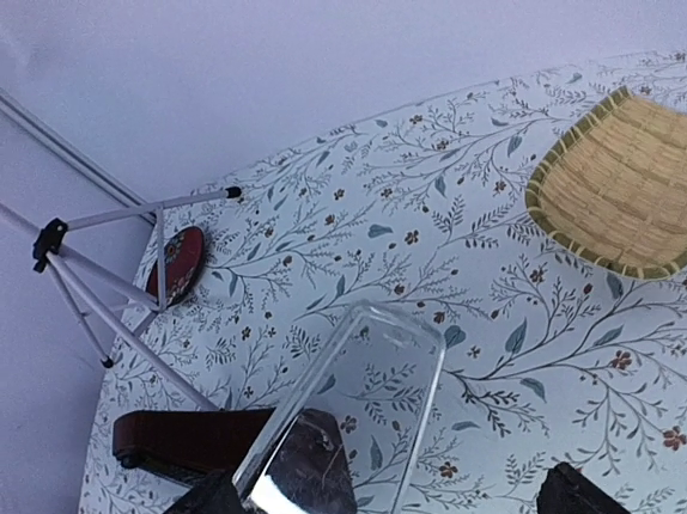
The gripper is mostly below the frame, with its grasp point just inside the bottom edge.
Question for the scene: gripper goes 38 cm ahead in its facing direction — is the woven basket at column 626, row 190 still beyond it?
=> no
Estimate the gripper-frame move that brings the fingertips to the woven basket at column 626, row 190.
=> right by 22.4 cm, up by 2.7 cm, forward by 26.9 cm
